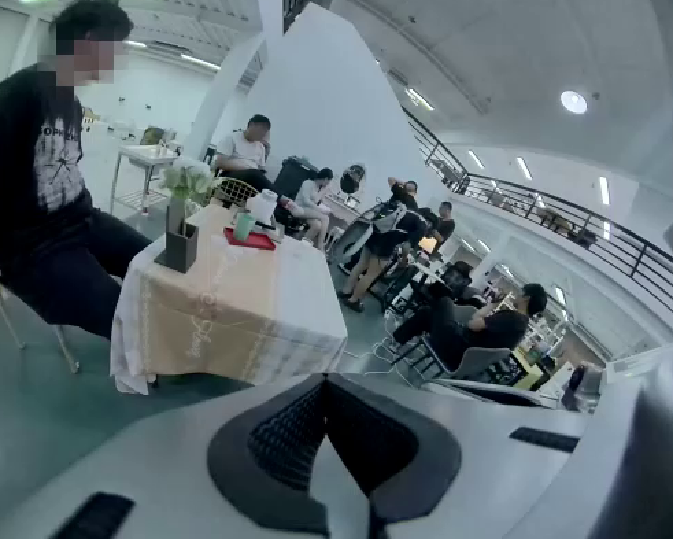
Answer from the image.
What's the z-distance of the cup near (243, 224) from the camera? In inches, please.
About 27.2 in
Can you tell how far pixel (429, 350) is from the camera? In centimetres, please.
About 141.1 cm
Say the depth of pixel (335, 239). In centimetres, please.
About 333.5 cm
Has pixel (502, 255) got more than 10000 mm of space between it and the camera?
No
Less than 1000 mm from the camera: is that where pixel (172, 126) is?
No
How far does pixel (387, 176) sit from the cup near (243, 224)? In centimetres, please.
About 374.8 cm
